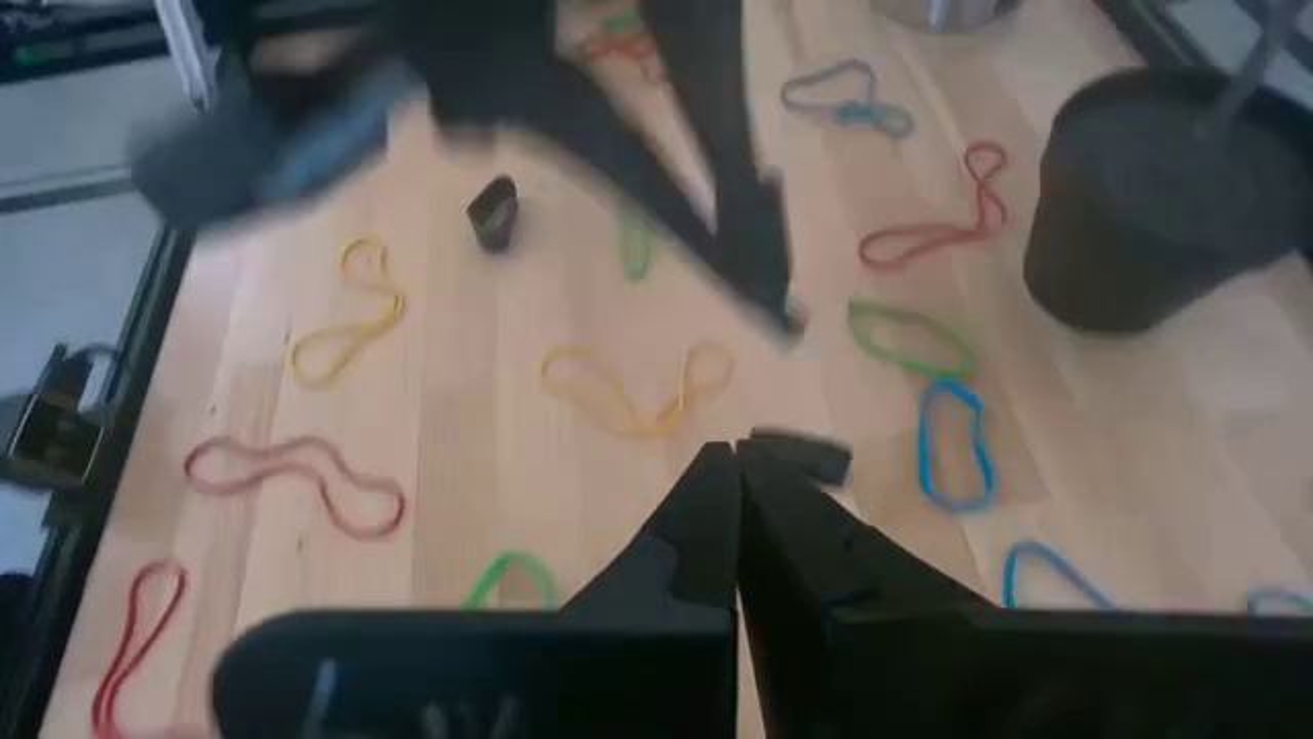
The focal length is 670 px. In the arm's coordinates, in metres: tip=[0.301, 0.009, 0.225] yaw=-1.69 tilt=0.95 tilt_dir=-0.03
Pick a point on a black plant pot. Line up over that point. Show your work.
Black plant pot: pixel (1174, 208)
Spot straight below the gripper: (736, 691)
Gap right in the image ≈ 0.218 m
Gap up in the image ≈ 0.192 m
Image right, in the arm's axes = (cos(yaw), sin(yaw)) = (cos(-1.69), sin(-1.69)) = (-0.119, -0.993)
Image up, in the arm's axes = (-sin(yaw), cos(yaw)) = (0.993, -0.119)
Move = gap right × image right + gap up × image up = 0.218 × (-0.119, -0.993) + 0.192 × (0.993, -0.119) = (0.165, -0.239) m
New position = tip + move = (0.301, 0.009) + (0.165, -0.239) = (0.466, -0.230) m
Distance to move = √(0.165² + (-0.239)²) = 0.290 m
Lined up already (within 0.02 m)? 0.290 ≥ 0.02, so no
